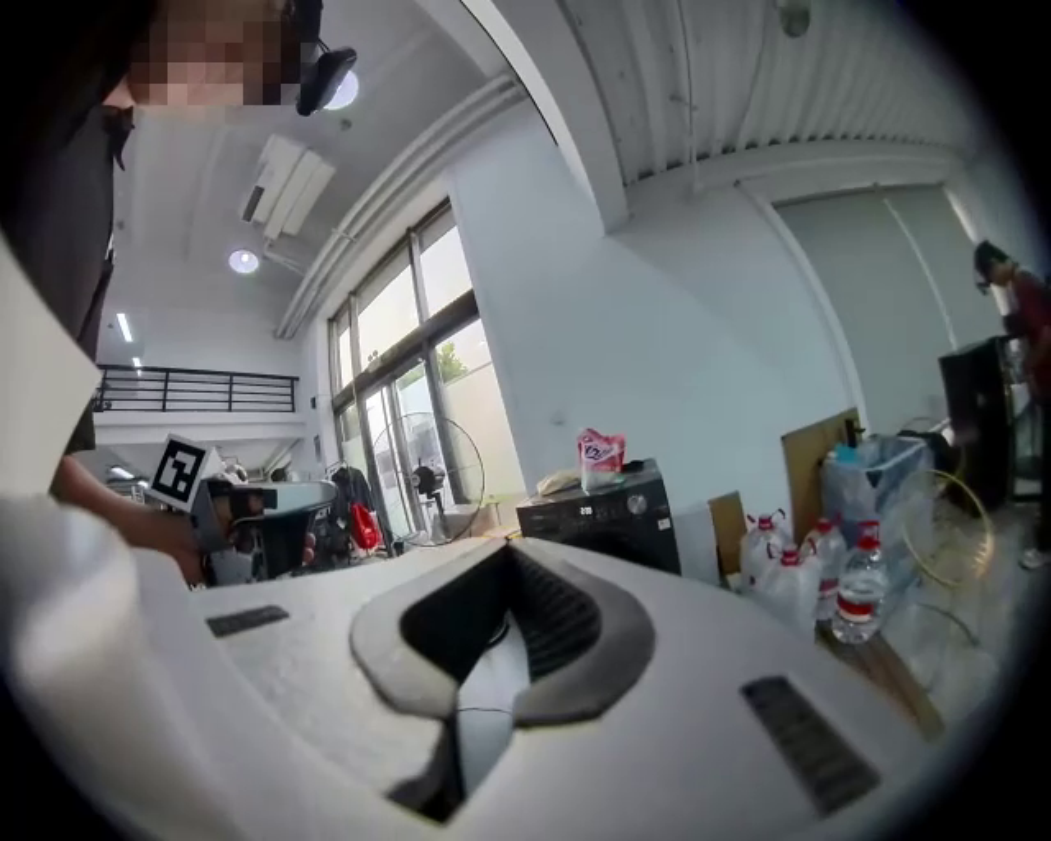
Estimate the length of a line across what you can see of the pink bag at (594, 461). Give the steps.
Actual span ≈ 17.9 cm
Edge pixels: (578, 461), (623, 461)
Span in the image = 623 - 578 = 45 px
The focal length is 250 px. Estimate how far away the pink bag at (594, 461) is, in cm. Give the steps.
Distance = focal length × actual span / span in the image = 250 × 17.9 / 45 = 99.4 cm
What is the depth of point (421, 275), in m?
2.83
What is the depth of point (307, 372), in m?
4.00
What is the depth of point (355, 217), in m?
2.65
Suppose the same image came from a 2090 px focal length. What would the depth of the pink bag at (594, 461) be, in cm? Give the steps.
Distance = focal length × actual span / span in the image = 2090 × 17.9 / 45 = 831.4 cm
